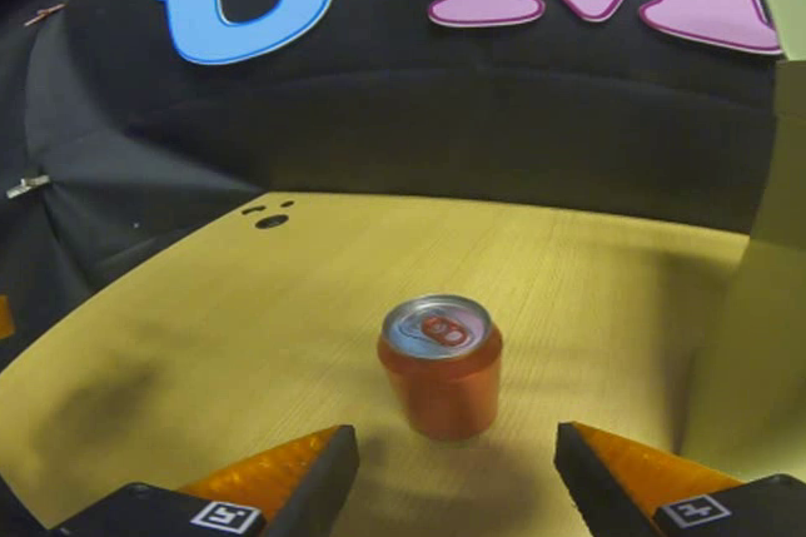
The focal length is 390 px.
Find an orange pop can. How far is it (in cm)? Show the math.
Position in the image: (441, 343)
Edges: (384, 367), (499, 367)
Size in the image = 499 - 384 = 115 px
Physical size ≈ 6.3 cm
Depth = focal length × physical size / size in the image = 390 × 6.3 / 115 = 21.4 cm
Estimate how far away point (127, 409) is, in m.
0.279
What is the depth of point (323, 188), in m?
0.673
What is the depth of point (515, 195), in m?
0.572
